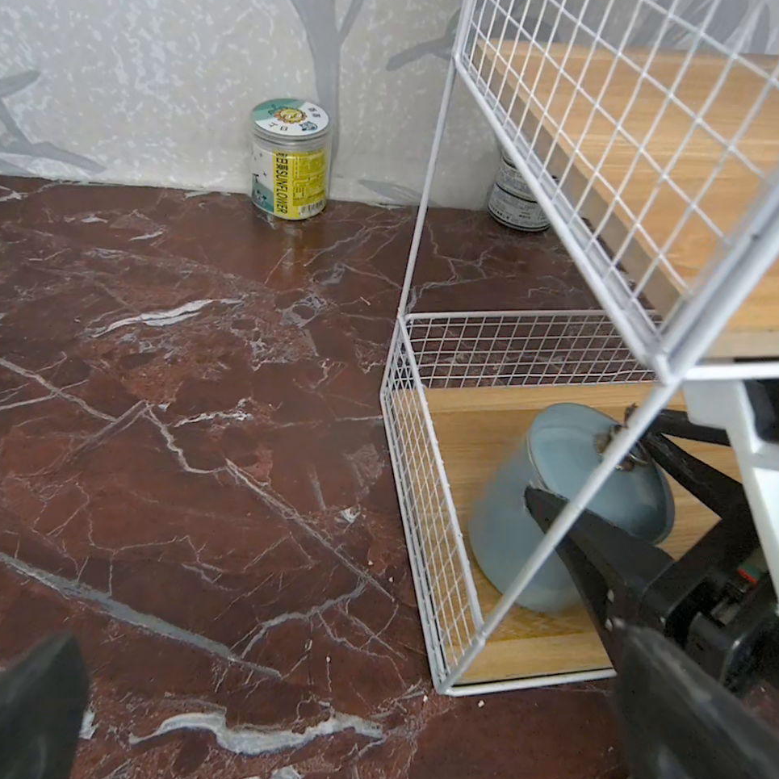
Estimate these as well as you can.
Width-wise, the tin can at (289, 125) comes in at 7 cm.
The distance from the camera to the tin can at (289, 125) is 52 cm.
